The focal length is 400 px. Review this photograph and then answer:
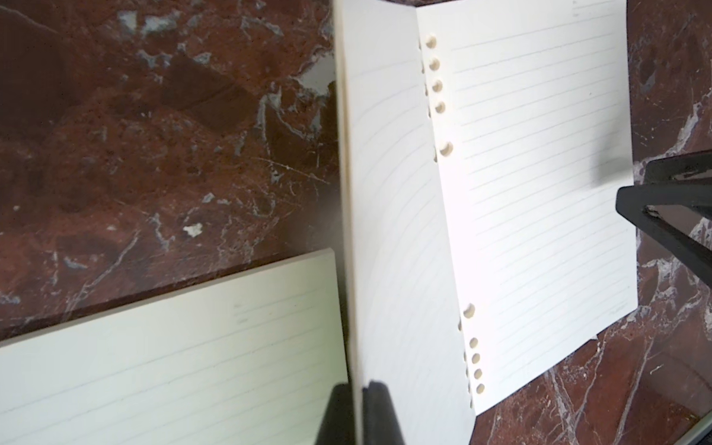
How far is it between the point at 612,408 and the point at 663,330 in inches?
2.86

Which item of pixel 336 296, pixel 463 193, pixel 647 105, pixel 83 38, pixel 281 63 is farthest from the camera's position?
pixel 647 105

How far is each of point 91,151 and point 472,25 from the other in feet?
0.563

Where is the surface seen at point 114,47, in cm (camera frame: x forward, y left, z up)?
(13.1, 8.2, 5.6)

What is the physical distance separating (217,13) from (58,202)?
0.269 ft

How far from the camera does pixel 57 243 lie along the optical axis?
138 millimetres

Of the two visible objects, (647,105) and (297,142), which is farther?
(647,105)

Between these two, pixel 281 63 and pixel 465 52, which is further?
pixel 465 52

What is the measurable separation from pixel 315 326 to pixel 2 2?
154 mm

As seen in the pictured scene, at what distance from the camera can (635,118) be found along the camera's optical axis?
0.848ft

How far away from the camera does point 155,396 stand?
0.161 metres

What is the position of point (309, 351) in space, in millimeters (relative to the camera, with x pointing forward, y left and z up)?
(185, 21, -53)

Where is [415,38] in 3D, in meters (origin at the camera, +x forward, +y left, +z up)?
(0.177, -0.028, 0.080)

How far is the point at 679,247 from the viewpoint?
0.209 metres

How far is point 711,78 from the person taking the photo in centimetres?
28.9

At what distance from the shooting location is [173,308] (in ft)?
0.512

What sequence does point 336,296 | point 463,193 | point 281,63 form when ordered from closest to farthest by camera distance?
point 281,63 < point 336,296 < point 463,193

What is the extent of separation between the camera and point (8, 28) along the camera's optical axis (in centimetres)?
11.9

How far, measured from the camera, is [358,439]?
3.17 inches

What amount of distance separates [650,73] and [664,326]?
189 millimetres

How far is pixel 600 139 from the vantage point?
0.801ft

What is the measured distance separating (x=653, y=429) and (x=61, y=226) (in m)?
0.433

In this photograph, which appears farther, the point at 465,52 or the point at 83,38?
the point at 465,52
